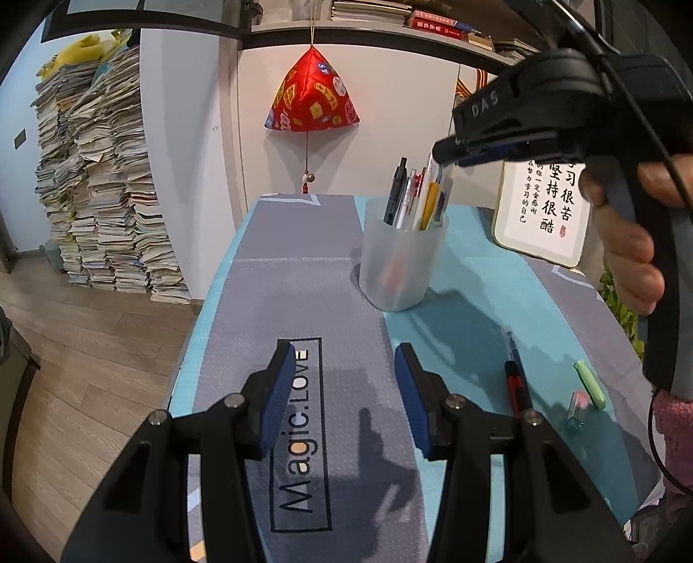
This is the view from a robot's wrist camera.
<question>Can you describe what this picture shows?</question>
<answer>A black gripper points over a table with a grey and teal cover, where a cup and a few small items sit, while a hand holds another black device on the right.</answer>
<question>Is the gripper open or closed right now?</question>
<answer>The gripper is open, with a clear gap between its two jaws.</answer>
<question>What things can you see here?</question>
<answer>I can see a frosted cup of pens, some loose pens, a small green item, a hanging red ornament, a sign with Chinese writing and tall stacks of paper.</answer>
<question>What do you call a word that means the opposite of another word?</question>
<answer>An antonym</answer>
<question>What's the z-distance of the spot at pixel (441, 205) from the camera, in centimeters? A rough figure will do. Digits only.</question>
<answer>23</answer>
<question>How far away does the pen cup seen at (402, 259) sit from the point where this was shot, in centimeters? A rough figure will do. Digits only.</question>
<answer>22</answer>
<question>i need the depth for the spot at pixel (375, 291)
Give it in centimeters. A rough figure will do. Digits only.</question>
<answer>26</answer>
